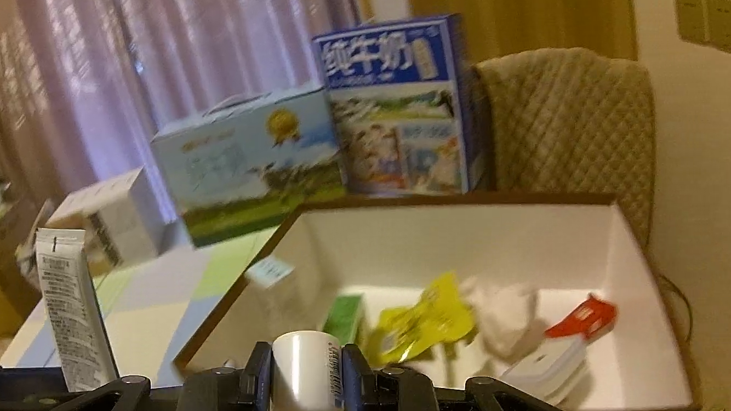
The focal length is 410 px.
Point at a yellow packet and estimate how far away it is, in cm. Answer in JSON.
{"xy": [428, 315], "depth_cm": 37.4}
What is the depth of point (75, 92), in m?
1.443
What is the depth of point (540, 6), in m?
0.561
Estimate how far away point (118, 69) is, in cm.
139.4
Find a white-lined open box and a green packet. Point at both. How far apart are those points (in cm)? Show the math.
White-lined open box: at (636, 314), depth: about 25.5 cm
Green packet: at (343, 315), depth: about 37.4 cm
Gap across the image: about 23.7 cm
Depth gap = 37.4 - 25.5 = 11.9 cm
Straight-line distance = sqrt(gap across the image^2 + depth gap^2) = sqrt(23.7^2 + 11.9^2) = 26.5 cm
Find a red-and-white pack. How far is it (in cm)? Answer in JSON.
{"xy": [582, 318], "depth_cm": 31.9}
